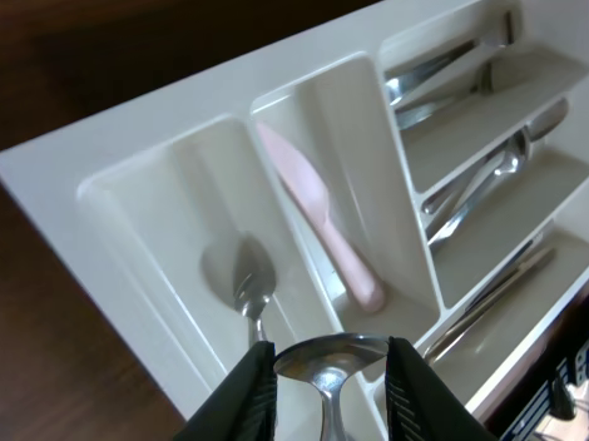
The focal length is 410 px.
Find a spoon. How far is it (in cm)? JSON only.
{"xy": [253, 273], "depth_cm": 25.6}
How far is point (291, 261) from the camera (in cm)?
22.8
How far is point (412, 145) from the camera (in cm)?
29.7
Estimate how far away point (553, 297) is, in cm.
40.7
